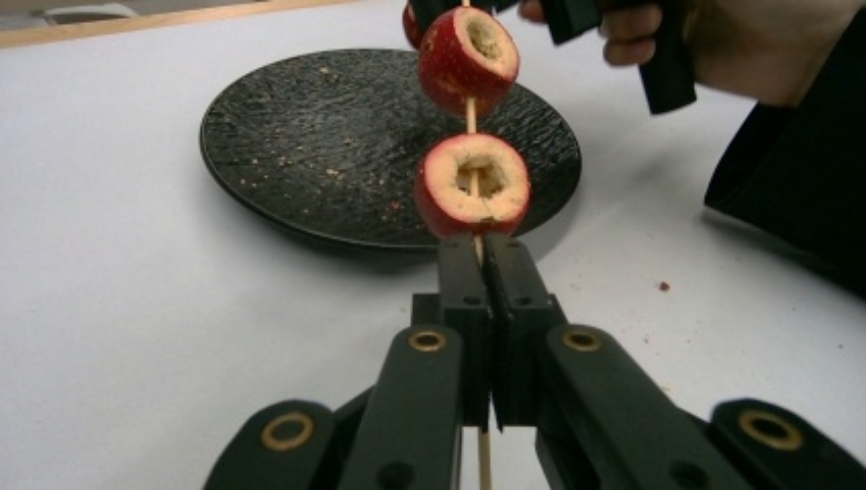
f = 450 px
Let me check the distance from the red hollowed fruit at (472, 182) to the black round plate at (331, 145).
0.137 metres
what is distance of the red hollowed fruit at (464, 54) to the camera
0.143 metres
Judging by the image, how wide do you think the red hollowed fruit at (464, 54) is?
0.035 metres
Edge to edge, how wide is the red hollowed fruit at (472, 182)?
0.036 metres
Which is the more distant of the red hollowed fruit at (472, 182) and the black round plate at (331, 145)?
The black round plate
